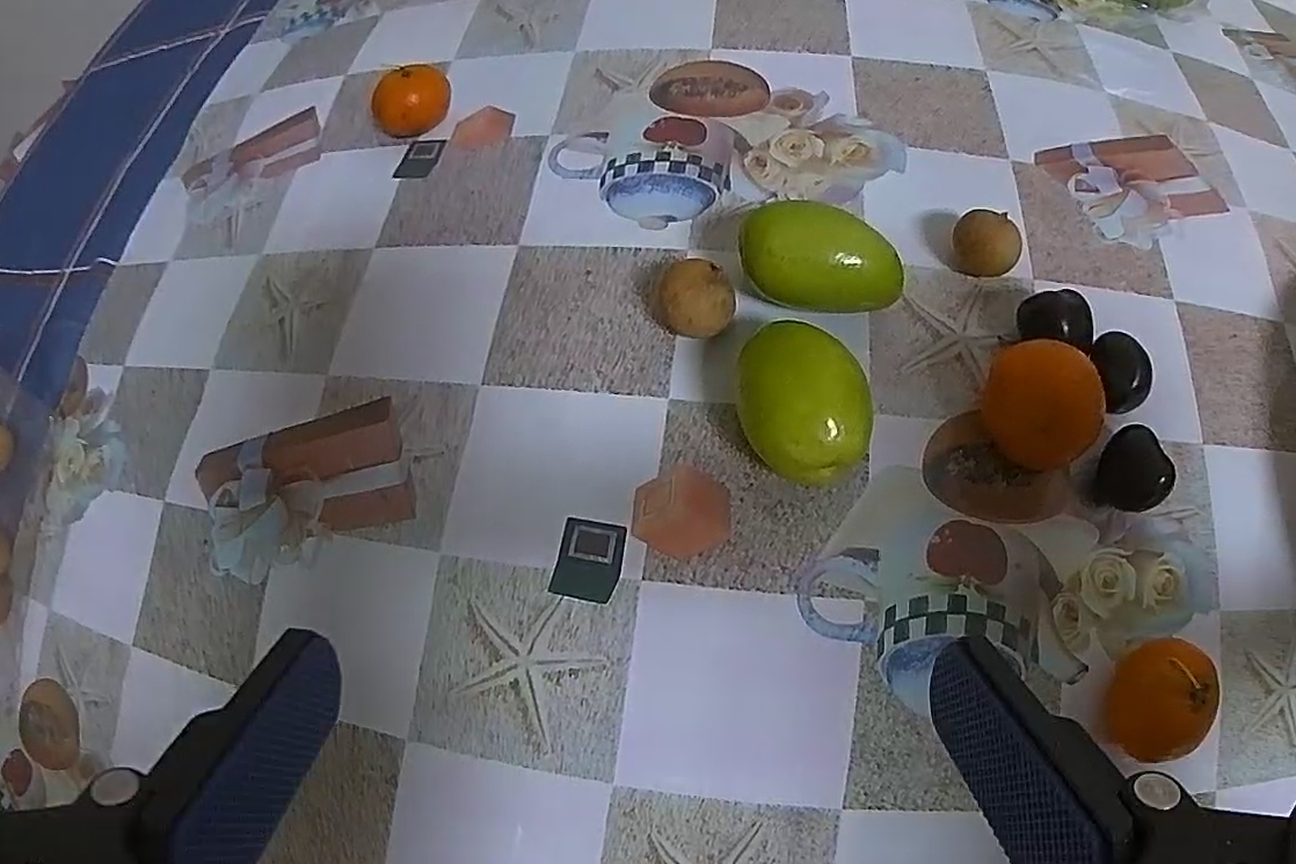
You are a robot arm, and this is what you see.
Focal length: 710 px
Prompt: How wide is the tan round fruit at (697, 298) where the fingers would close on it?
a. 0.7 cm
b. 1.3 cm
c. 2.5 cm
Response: c

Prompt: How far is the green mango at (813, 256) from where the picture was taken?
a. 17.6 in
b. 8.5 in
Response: b

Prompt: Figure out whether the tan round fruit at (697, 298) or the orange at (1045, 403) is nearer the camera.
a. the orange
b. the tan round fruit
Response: a

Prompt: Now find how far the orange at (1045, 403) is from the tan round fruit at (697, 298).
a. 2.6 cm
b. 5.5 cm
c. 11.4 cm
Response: c

